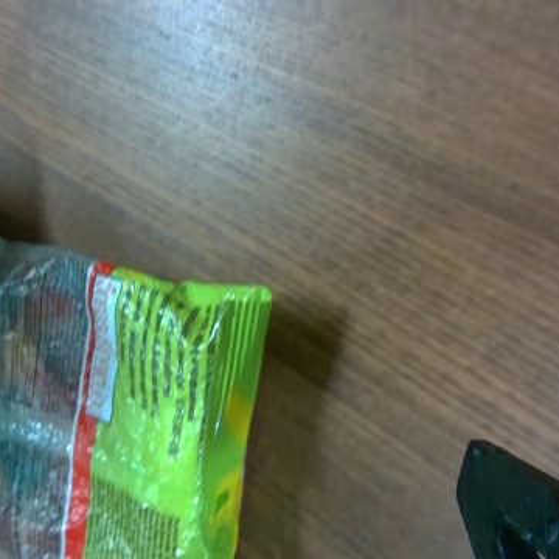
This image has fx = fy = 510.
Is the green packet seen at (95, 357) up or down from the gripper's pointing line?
Down
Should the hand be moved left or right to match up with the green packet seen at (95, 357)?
Left
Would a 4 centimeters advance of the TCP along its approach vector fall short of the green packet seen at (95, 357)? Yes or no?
Yes
